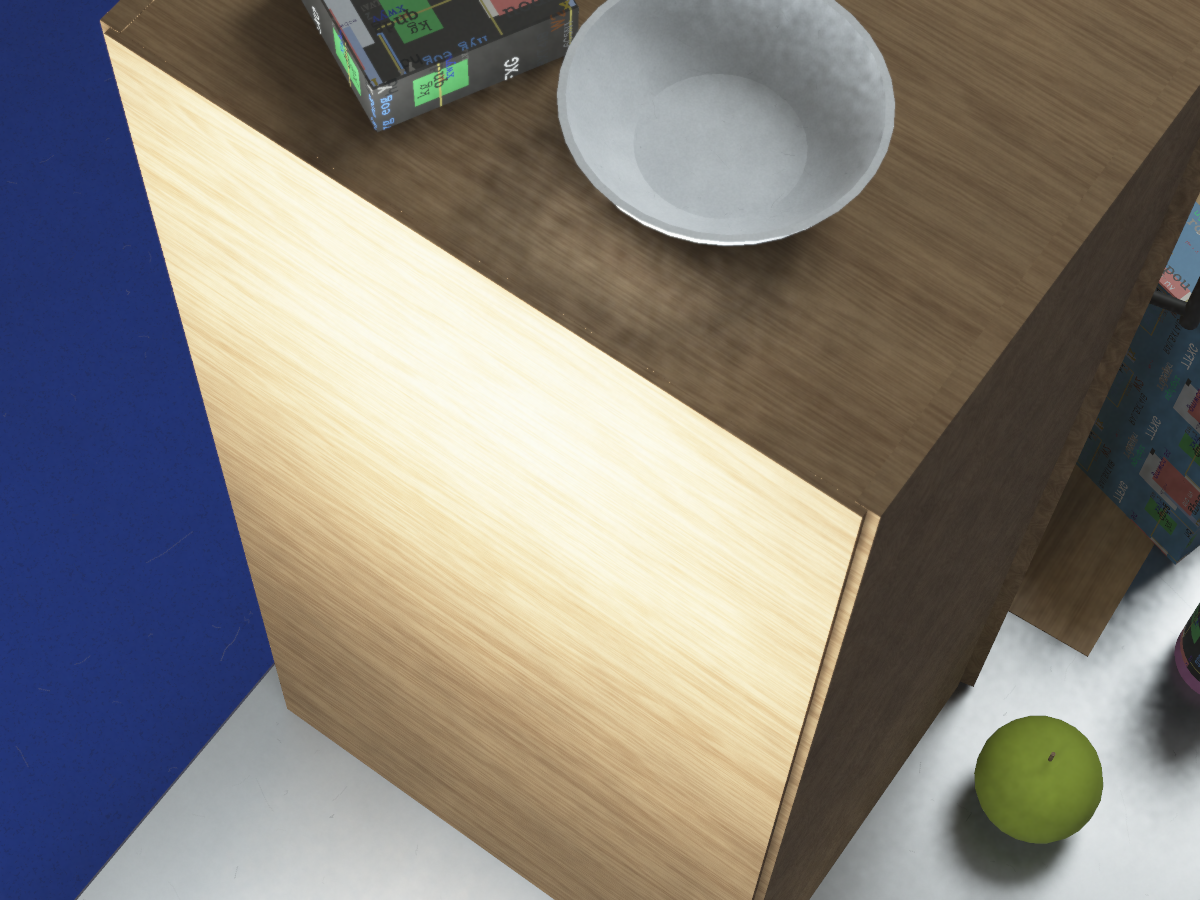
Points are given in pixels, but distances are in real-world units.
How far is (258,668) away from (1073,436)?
1.129 metres

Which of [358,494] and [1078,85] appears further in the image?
[358,494]

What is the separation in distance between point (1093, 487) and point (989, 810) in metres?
0.257

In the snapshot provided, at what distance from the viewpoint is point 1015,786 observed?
4.557ft

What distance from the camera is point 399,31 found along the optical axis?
0.819 metres

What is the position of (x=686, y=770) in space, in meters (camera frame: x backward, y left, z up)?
(-1.075, -0.040, -0.148)

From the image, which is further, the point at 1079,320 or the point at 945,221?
the point at 1079,320

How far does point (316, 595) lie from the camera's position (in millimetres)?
1233

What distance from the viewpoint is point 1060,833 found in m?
1.398

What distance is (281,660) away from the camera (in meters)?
1.384

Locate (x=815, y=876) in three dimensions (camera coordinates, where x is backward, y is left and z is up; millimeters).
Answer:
(-1360, -126, -249)

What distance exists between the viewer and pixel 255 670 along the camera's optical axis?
213.9 centimetres

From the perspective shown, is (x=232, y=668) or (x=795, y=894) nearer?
(x=795, y=894)

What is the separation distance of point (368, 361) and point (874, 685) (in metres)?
0.282

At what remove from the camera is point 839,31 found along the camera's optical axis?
0.824 m

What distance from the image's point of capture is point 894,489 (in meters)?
0.772

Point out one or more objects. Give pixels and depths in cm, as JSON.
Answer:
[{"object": "bowl", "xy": [726, 113], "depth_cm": 83.5}]

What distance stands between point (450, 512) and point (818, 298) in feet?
0.850
